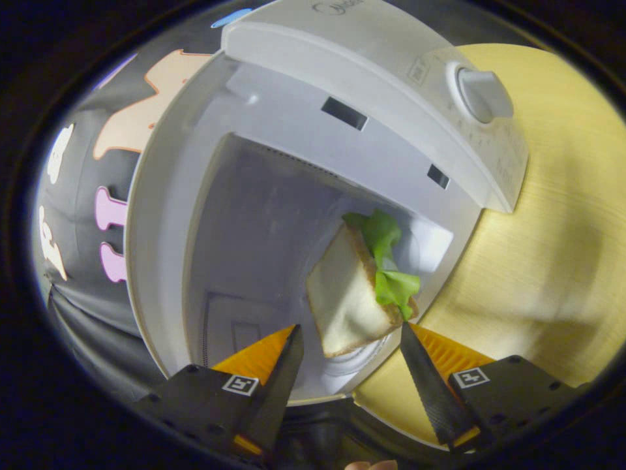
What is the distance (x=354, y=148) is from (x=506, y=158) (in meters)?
0.116

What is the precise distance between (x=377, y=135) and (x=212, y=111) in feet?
0.303

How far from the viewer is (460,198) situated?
5.73 inches

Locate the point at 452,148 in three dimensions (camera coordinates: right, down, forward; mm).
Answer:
(80, -60, 93)

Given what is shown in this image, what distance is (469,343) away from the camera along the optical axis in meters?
0.132

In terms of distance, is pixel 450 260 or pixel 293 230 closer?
pixel 450 260

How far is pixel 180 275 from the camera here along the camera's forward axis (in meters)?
0.094

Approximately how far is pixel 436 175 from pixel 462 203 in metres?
0.050

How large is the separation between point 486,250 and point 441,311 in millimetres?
90

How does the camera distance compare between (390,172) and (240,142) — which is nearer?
(240,142)

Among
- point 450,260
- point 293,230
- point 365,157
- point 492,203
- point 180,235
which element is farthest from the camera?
point 293,230

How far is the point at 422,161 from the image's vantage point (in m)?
0.121

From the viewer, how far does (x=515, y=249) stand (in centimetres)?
12.0

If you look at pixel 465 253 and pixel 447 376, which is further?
pixel 465 253

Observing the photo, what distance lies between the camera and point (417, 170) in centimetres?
12.3

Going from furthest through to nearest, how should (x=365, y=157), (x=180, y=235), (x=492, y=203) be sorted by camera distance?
1. (x=492, y=203)
2. (x=365, y=157)
3. (x=180, y=235)

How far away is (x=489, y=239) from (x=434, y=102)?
16.8cm

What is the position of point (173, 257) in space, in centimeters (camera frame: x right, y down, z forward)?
(-7.3, 1.2, 8.9)

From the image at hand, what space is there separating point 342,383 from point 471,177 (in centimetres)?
32.4

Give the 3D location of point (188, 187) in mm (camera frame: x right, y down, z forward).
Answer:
(-59, -25, 82)

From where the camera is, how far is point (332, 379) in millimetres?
232

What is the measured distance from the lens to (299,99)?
0.281ft

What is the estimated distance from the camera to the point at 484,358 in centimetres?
6.1
